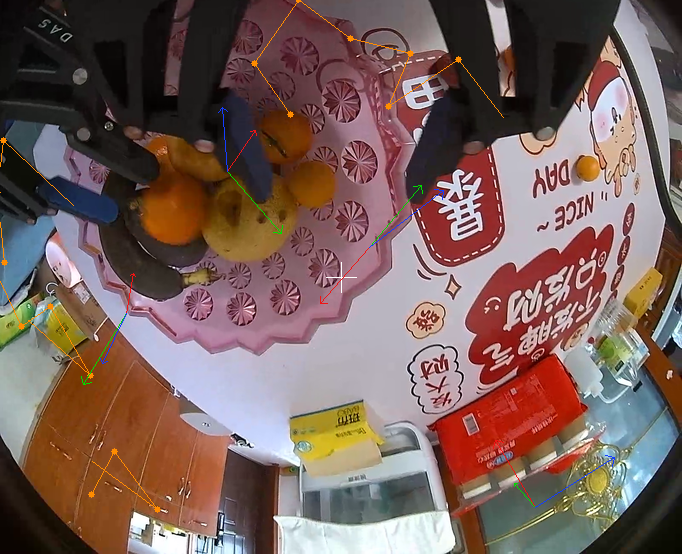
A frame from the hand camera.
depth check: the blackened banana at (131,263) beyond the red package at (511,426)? nope
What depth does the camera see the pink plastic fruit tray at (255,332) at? 208 mm
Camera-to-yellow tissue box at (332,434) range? 334 mm
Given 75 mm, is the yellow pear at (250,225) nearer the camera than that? nope
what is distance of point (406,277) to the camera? 261 mm
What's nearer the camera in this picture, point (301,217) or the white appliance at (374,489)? point (301,217)
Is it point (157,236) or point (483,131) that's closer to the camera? point (483,131)
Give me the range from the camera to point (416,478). 307 mm
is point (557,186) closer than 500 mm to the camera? yep
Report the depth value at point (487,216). 233 mm
